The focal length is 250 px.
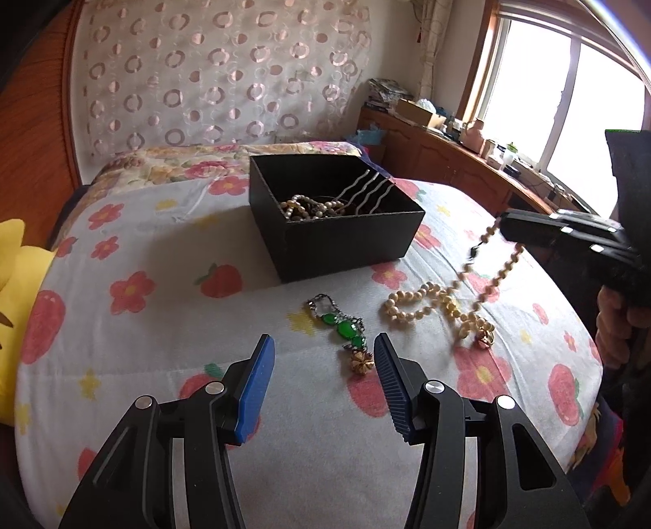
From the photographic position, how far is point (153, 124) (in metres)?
1.274

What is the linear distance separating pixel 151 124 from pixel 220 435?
210.6cm

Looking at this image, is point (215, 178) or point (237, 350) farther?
point (215, 178)

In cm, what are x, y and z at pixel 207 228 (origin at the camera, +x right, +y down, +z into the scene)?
(-11.4, -4.7, 22.2)

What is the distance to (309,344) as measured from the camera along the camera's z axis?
0.160 metres

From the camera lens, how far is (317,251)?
0.598 ft

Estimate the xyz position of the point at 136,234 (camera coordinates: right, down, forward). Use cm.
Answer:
(-19.3, -4.4, 19.9)

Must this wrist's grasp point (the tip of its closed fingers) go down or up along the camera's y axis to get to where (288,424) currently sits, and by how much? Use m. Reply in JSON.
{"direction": "down", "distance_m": 0.047}

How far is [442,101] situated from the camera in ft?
5.105

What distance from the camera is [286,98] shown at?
160.4cm

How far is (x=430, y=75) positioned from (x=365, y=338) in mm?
2324

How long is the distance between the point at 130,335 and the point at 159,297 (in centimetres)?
3.8

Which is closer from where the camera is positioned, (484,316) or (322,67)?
(484,316)

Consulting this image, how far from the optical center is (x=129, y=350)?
124 mm

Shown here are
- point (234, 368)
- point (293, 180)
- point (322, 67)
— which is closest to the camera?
point (234, 368)

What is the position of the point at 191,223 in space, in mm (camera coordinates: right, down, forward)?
(-135, -54, 224)

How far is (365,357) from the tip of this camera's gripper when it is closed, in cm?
4.1

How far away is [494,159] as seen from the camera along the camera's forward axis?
1.121 meters

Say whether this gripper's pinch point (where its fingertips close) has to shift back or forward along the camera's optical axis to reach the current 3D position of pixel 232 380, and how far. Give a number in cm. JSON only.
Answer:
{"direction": "back", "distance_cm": 4.9}

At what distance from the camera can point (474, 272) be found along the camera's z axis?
0.255m

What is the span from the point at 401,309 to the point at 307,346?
0.276ft

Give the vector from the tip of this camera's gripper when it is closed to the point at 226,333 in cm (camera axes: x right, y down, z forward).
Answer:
(-6.4, 0.2, 2.3)

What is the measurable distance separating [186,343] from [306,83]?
6.956ft

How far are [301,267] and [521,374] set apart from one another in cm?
22.2

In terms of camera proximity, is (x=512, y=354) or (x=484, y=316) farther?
(x=484, y=316)

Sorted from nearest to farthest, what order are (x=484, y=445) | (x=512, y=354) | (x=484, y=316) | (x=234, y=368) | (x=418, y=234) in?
(x=484, y=445) → (x=234, y=368) → (x=512, y=354) → (x=484, y=316) → (x=418, y=234)

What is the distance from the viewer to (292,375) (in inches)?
5.62
